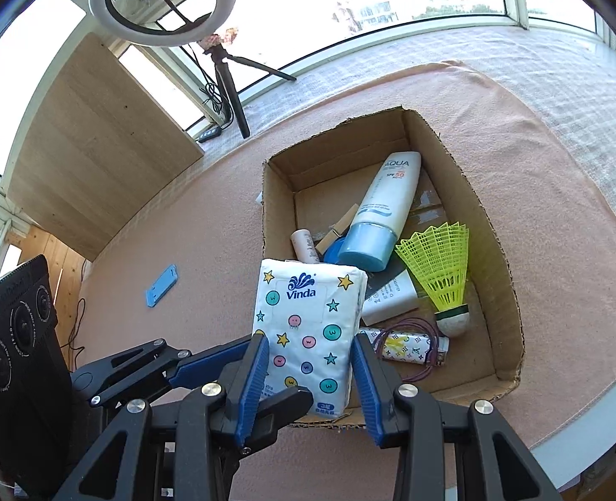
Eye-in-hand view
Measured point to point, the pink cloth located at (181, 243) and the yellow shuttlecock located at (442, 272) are 37.2 centimetres apart.
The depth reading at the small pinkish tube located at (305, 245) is 24.3 centimetres.
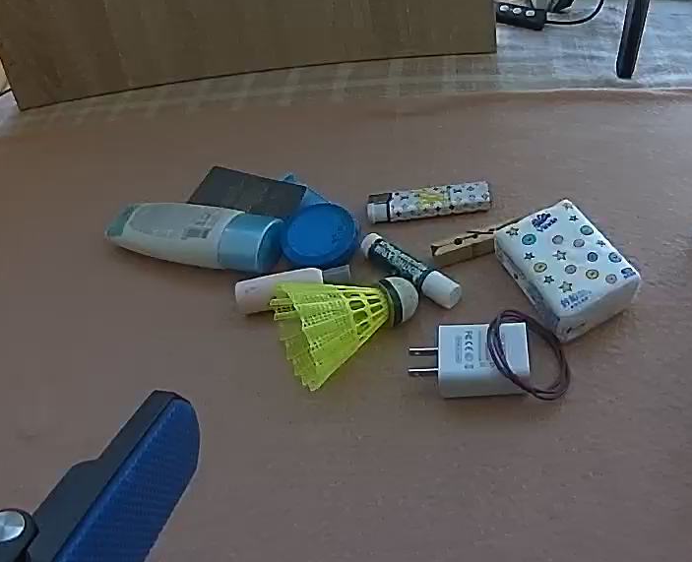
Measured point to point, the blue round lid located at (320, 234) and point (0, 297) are 27.5 centimetres apart.
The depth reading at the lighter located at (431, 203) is 38.8 centimetres.
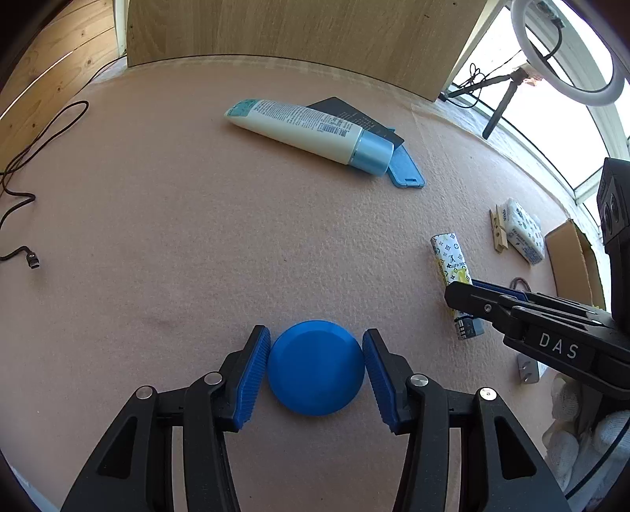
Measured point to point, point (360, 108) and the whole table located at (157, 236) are 24.6 centimetres apart.
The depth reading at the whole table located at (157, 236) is 12.8 centimetres.
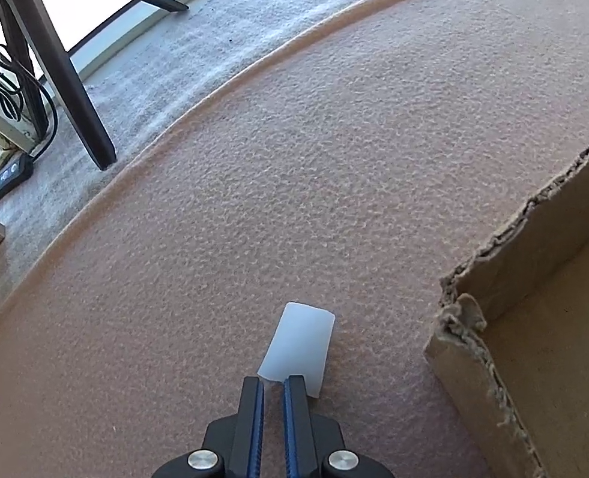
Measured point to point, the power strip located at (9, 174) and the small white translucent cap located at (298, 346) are 29.0 centimetres apart.
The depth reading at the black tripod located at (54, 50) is 16.9 centimetres.
